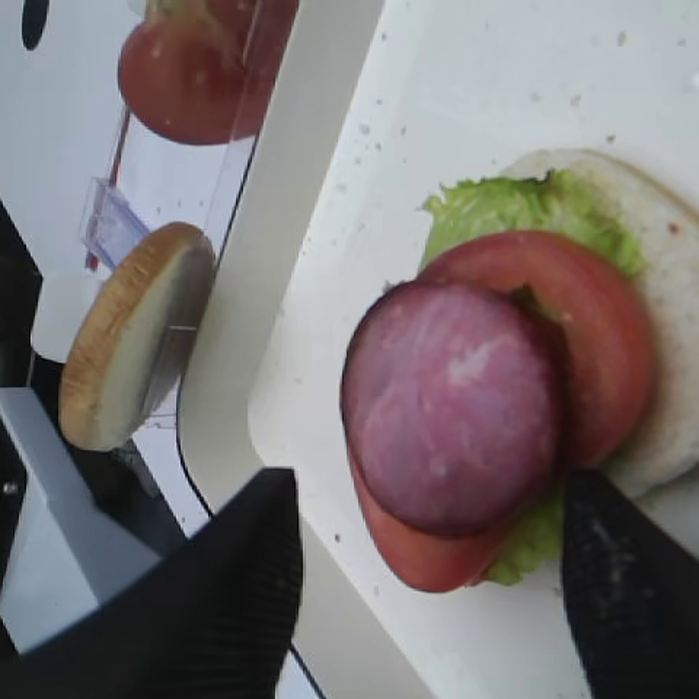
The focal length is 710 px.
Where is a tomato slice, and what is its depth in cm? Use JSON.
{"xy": [593, 302], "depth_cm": 13.3}
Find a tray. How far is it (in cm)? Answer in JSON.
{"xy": [453, 88], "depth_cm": 20.6}
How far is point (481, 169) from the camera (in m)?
0.20
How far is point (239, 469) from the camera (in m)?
0.26
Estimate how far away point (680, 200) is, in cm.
15.3
